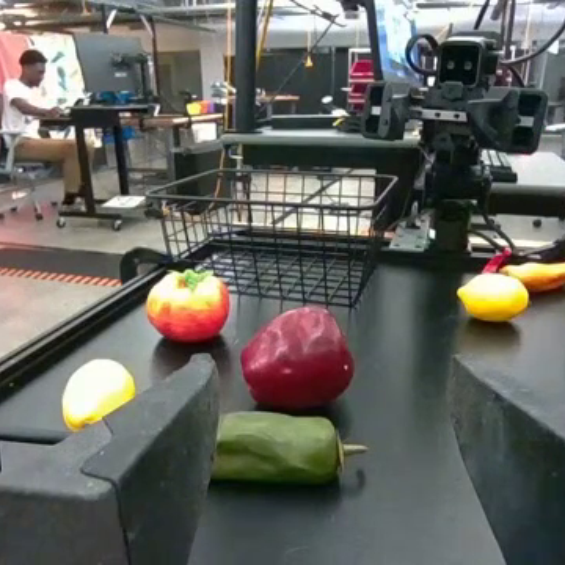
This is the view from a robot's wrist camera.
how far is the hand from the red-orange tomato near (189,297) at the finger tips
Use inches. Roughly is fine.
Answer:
15 in
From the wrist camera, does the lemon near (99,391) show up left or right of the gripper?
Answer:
Left
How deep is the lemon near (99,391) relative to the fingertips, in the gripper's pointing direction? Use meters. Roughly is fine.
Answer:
0.21 m
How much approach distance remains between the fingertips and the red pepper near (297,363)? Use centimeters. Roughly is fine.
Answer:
23 cm
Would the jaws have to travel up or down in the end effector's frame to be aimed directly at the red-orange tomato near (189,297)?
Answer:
Down
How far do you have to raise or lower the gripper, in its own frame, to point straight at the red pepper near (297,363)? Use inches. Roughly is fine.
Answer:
5 in down
